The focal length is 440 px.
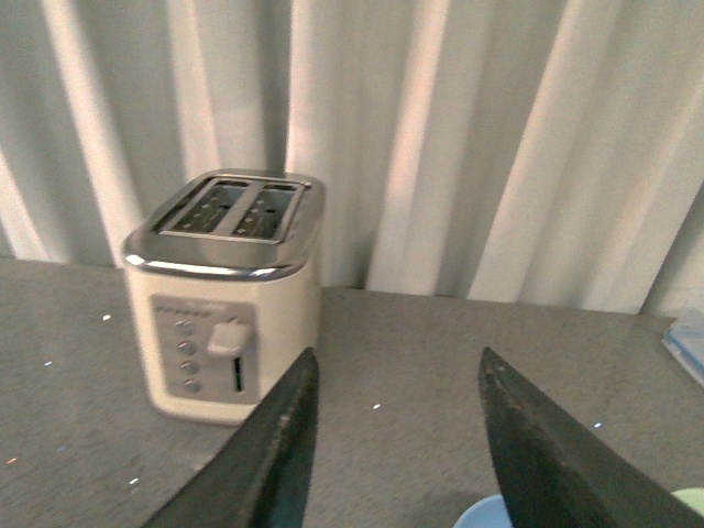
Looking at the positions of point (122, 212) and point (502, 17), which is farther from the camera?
point (122, 212)

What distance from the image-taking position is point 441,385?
49.2 cm

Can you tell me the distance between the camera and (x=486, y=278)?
2.088 ft

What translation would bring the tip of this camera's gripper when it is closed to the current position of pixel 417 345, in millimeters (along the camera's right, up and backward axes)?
(74, -73, -448)

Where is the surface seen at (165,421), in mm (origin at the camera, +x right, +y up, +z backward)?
(-174, -142, -409)

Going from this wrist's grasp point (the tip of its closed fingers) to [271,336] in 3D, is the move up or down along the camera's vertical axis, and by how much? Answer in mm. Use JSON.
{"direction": "down", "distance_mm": 30}

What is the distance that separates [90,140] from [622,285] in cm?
75.9

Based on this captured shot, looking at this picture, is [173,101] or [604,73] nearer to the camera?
[604,73]

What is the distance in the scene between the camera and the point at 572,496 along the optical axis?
64 millimetres

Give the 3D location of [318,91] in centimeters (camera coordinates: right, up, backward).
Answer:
(-3.7, 20.2, -49.4)

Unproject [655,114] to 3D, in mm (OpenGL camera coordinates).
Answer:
(361, 185, -517)

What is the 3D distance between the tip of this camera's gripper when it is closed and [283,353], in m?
0.273

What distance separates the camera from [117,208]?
60.3cm

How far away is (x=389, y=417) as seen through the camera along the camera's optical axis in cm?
44.3

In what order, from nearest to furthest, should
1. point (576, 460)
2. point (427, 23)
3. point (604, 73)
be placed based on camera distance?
point (576, 460)
point (427, 23)
point (604, 73)

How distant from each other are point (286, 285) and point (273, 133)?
29.3cm

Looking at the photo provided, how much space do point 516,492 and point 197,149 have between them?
56.1 centimetres

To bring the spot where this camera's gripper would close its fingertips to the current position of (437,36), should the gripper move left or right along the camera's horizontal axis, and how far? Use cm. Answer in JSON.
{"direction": "right", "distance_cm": 8.1}

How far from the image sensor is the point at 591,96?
0.504m

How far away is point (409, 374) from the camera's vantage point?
50.3 cm

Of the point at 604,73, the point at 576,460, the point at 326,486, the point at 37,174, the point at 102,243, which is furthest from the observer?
the point at 102,243

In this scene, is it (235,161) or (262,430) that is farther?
(235,161)

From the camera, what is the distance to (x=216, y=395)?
14.75 inches

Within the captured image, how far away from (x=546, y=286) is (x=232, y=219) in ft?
1.555

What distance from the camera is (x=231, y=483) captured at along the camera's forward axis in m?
0.061

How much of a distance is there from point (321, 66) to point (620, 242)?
0.457 m

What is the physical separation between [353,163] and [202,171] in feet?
0.641
